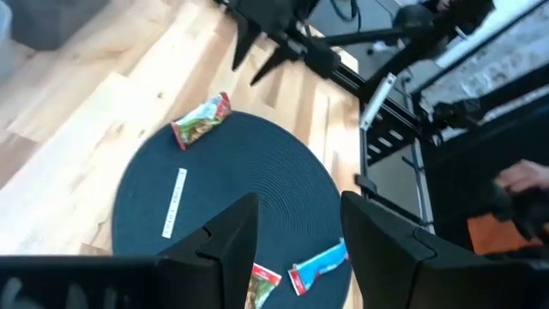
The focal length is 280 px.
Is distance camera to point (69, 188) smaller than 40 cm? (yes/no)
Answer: Yes
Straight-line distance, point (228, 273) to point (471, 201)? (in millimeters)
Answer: 2320 mm
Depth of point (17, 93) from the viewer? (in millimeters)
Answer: 326 mm
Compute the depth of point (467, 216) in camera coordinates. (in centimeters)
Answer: 188.6 cm
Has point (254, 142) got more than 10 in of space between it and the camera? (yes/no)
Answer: Yes
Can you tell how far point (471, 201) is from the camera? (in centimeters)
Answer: 191.4 cm
